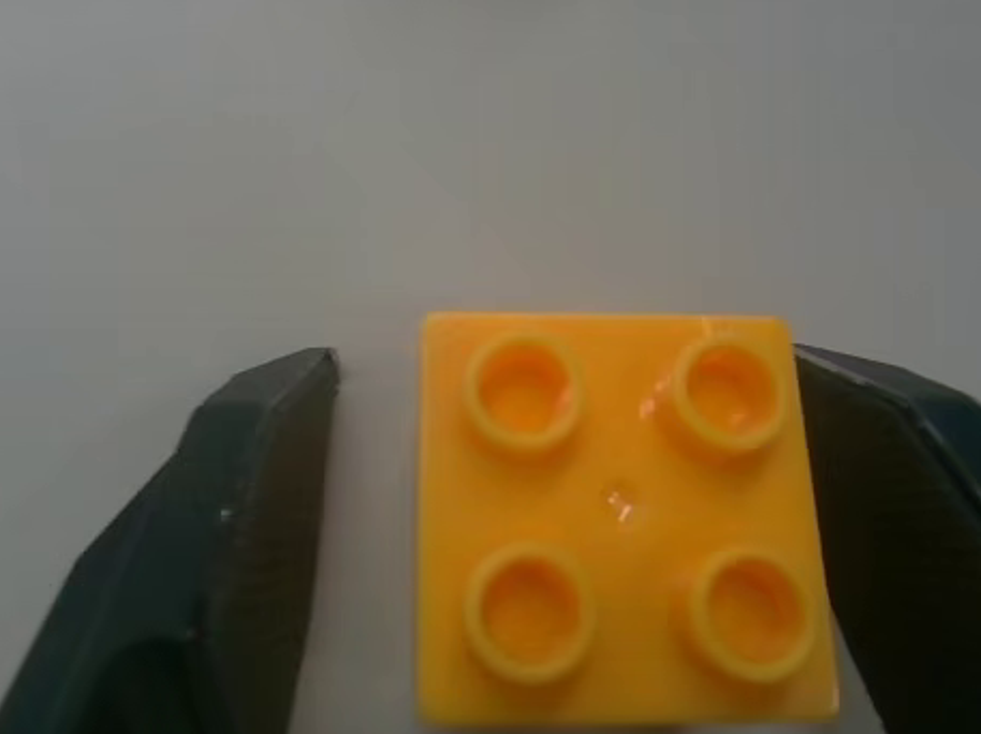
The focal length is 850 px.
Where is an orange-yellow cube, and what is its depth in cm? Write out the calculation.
Location: (621, 569)
Opposite edges: (626, 316), (626, 722)
Size in pixels = 722 - 316 = 406 px
Real size ≈ 3.5 cm
Distance = focal length × real size / size in pixels = 850 × 3.5 / 406 = 7.3 cm
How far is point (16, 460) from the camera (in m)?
0.100
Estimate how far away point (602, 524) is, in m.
0.073
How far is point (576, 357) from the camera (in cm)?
7.8
